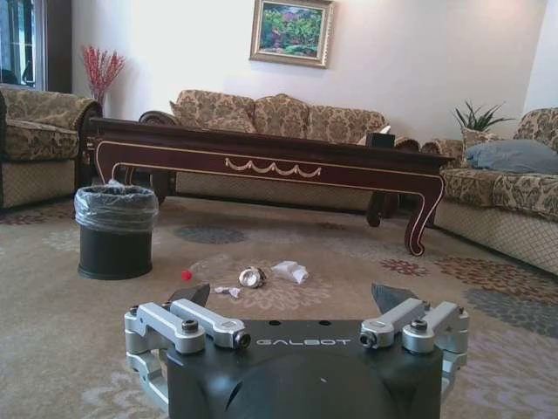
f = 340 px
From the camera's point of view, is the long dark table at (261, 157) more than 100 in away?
no
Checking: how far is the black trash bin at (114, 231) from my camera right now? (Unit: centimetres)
102 cm
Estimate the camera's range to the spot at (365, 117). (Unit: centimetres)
333 cm
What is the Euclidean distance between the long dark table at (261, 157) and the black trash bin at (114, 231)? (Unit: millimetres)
791 mm
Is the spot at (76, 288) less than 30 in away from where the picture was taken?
no
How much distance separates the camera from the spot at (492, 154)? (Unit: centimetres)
206 cm
